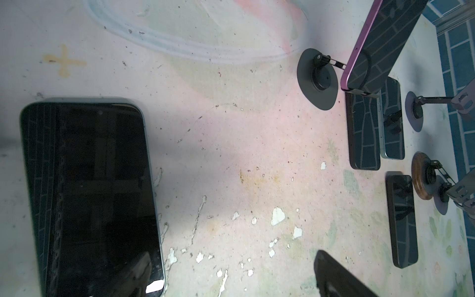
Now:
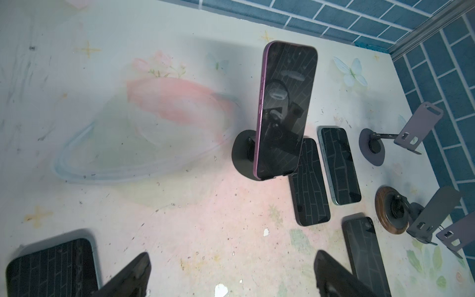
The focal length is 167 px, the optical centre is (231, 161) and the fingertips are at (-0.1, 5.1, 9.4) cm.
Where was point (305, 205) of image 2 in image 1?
[361, 147]
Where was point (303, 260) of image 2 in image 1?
[352, 204]
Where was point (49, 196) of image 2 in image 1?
[81, 39]
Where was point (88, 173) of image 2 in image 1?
[136, 29]
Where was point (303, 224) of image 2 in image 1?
[357, 166]
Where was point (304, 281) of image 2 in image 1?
[351, 224]
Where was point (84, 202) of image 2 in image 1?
[129, 65]
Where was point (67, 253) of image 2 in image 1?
[109, 120]
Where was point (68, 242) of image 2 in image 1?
[112, 106]
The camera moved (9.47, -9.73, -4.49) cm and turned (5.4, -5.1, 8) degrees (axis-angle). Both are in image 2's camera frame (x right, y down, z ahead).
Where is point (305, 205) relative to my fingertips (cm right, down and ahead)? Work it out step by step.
Match in image 1: (361, 147)
Lens distortion: small
With the camera's turn undone = (361, 147) rotated by (-5.4, 5.1, -8) degrees = (383, 142)
Shift in x = 383 − 305 = 78 px
Pixels from centre = 383 − 231 = 152 px
Depth = (focal length × move right − pixels from centre × move ahead) ÷ shift = (167 × 9.47 − 152 × (-4.49)) ÷ 78 = (1581.49 − (-682.48)) ÷ 78 = 2263.97 ÷ 78 = 29.0 cm
Right of the camera ≈ 12.9 cm
Down from the camera ≈ 7.1 cm
From the fingertips = (right, down, depth) − fingertips = (12.9, 7.1, 29.0) − (-0.1, 5.1, 9.4) = (13.0, 2.0, 19.6) cm
Would the fingertips close on that exact spot? no
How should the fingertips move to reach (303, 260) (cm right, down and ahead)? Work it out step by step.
Match in image 1: (352, 204)
Lens distortion: small
With the camera's turn undone = (352, 204) rotated by (-5.4, 5.1, -8) degrees = (387, 205)
Shift in x = 387 − 303 = 84 px
Pixels from centre = 387 − 231 = 156 px
Depth = (focal length × move right − pixels from centre × move ahead) ÷ shift = (167 × 9.47 − 156 × (-4.49)) ÷ 84 = (1581.49 − (-700.44)) ÷ 84 = 2281.93 ÷ 84 = 27.2 cm
Right of the camera ≈ 11.8 cm
Down from the camera ≈ 15.1 cm
From the fingertips = (right, down, depth) − fingertips = (11.8, 15.1, 27.2) − (-0.1, 5.1, 9.4) = (11.9, 10.0, 17.8) cm
Would the fingertips close on that exact spot? no
